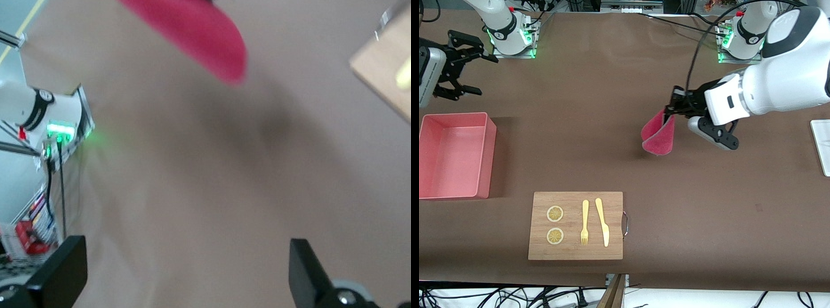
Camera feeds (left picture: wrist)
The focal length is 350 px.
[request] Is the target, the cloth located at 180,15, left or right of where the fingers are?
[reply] Left.
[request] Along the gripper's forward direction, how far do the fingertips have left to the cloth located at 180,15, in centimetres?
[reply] 28.9 centimetres.
